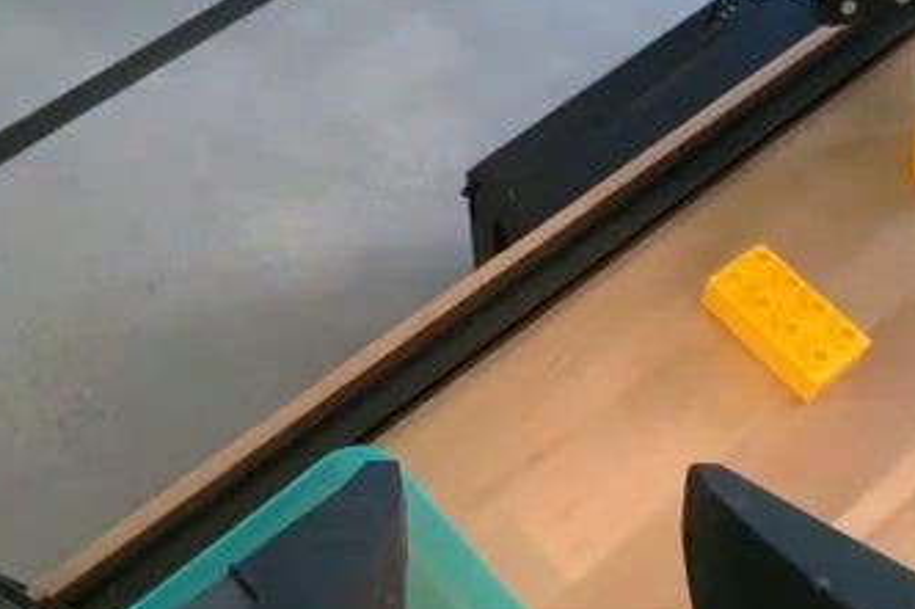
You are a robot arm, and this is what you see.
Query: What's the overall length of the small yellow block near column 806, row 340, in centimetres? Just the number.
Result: 6.5
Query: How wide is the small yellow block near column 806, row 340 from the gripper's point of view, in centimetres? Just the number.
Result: 3.6
